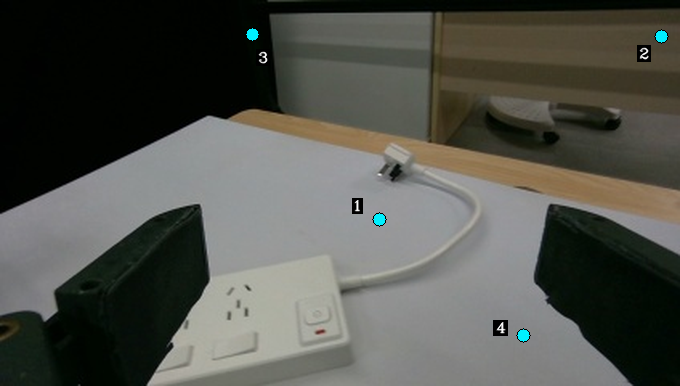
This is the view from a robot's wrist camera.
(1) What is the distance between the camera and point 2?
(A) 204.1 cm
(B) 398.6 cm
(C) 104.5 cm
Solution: C
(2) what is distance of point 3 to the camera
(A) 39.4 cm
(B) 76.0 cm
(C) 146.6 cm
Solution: C
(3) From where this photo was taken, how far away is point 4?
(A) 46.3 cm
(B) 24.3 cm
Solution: B
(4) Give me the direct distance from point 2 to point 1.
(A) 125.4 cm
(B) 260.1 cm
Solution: A
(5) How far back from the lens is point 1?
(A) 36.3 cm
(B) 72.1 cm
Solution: A
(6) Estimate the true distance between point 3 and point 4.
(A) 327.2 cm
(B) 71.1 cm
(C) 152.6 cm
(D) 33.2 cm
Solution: C
